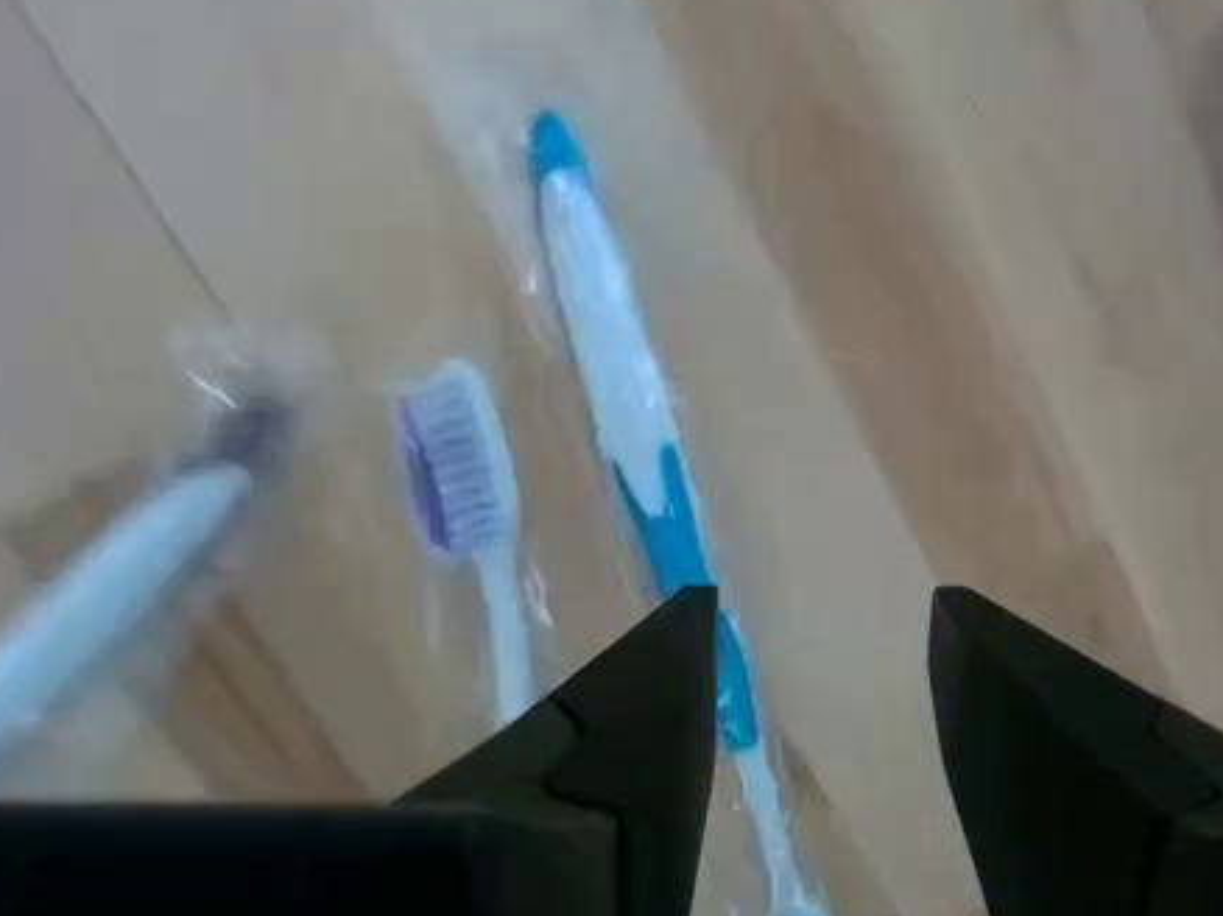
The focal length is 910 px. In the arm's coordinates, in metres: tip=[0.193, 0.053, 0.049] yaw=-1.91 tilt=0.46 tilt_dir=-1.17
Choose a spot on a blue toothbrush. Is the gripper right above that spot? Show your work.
Blue toothbrush: pixel (629, 439)
Where the gripper would land: (686, 554)
Error right in the image ≈ -0.010 m
Error up in the image ≈ 0.021 m
Image right, in the arm's axes = (cos(yaw), sin(yaw)) = (cos(-1.91), sin(-1.91)) = (-0.333, -0.943)
Image up, in the arm's axes = (-sin(yaw), cos(yaw)) = (0.943, -0.333)
Move = error right * image right + error up * image up = -0.010 * (-0.333, -0.943) + 0.021 * (0.943, -0.333) = (0.023, 0.002) m
Goal = tip + move = (0.193, 0.053) + (0.023, 0.002) = (0.216, 0.055) m
Length of the move = sqrt(0.023^2 + 0.002^2) = 0.023 m
Lined up (within 0.02 m)? 0.023 >= 0.02, so no
